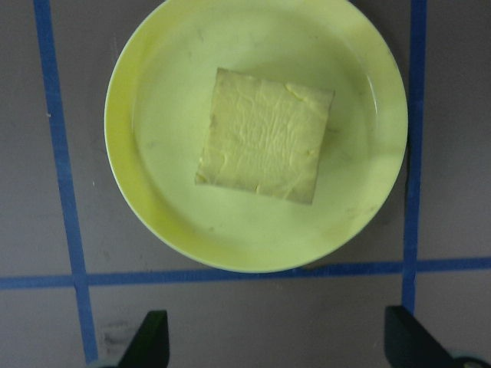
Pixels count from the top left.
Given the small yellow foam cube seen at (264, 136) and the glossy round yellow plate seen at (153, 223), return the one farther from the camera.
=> glossy round yellow plate
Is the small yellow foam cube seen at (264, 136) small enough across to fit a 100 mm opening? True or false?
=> True.
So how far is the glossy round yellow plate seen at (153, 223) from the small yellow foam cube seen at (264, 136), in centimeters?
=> 9.9
